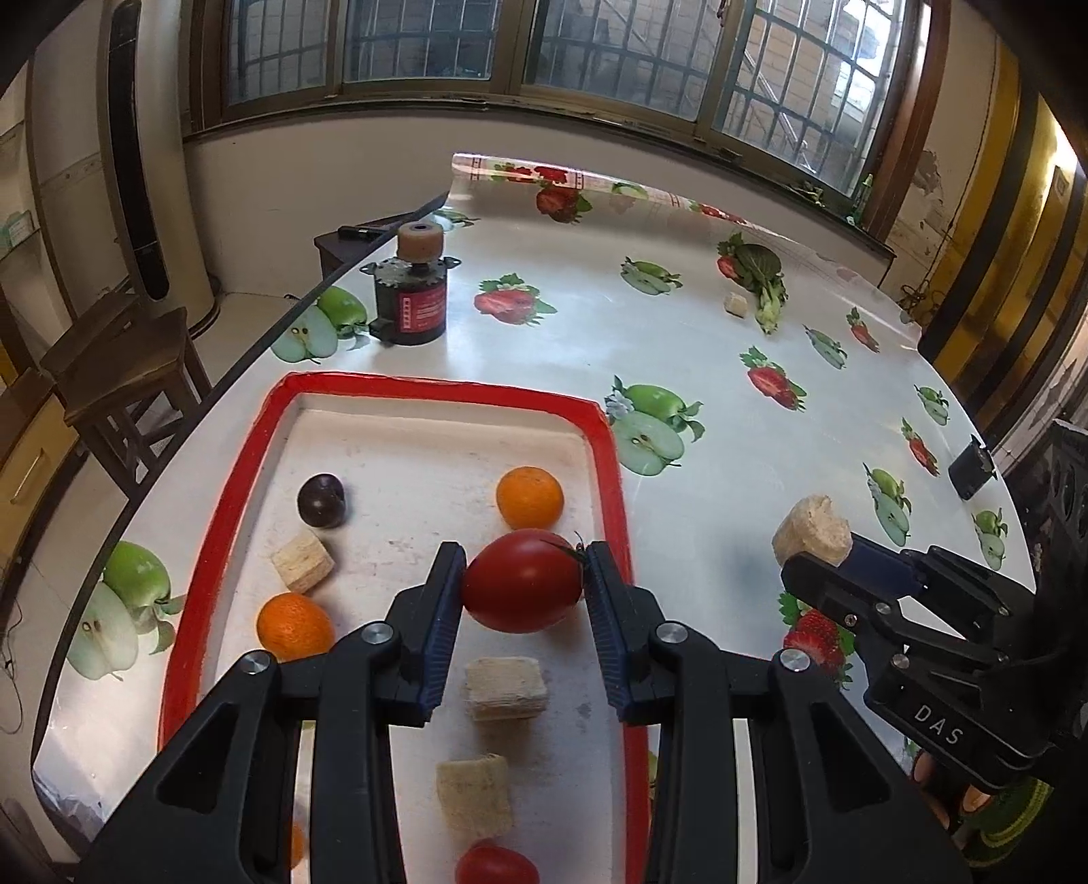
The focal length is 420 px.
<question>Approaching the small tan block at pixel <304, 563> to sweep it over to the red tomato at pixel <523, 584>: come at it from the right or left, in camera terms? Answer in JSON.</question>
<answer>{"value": "left"}</answer>
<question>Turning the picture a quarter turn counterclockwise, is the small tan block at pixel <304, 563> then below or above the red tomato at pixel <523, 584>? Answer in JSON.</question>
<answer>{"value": "below"}</answer>
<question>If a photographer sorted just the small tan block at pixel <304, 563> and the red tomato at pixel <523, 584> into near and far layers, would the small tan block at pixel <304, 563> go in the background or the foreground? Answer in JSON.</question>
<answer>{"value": "the background"}</answer>
